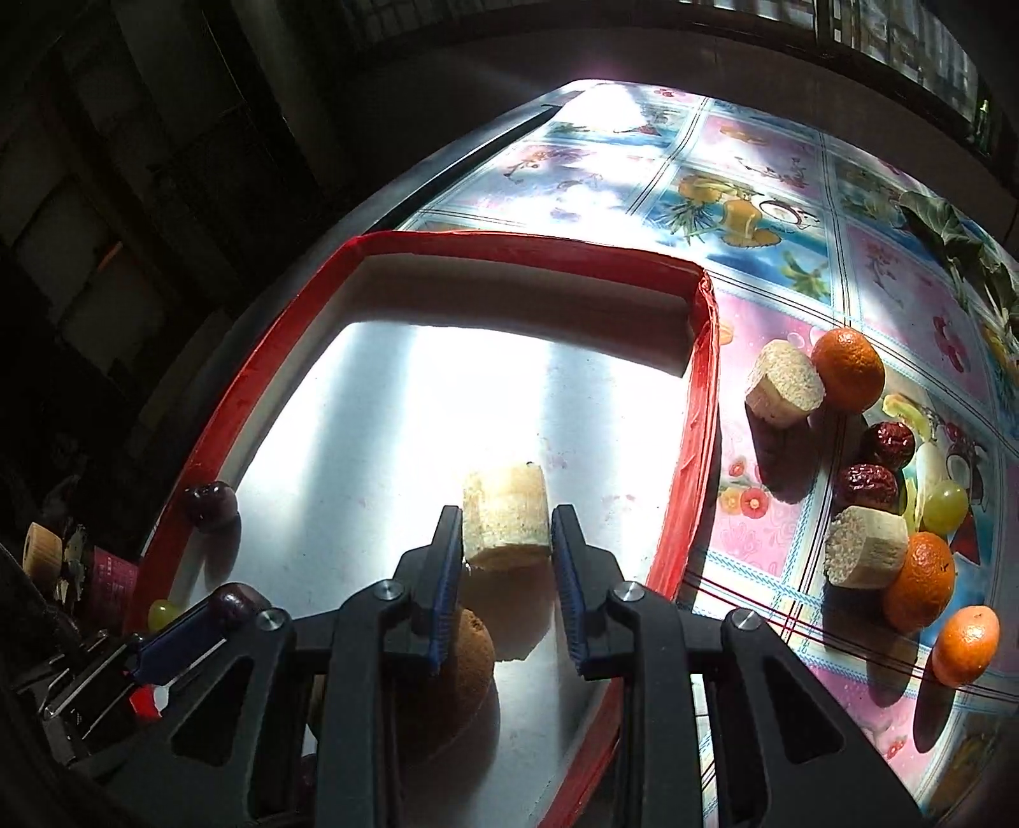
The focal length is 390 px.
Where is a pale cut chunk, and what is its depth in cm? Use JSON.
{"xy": [504, 501], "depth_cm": 11.1}
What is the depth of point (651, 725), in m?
0.043
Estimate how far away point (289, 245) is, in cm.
118.3
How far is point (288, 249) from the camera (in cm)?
118.6
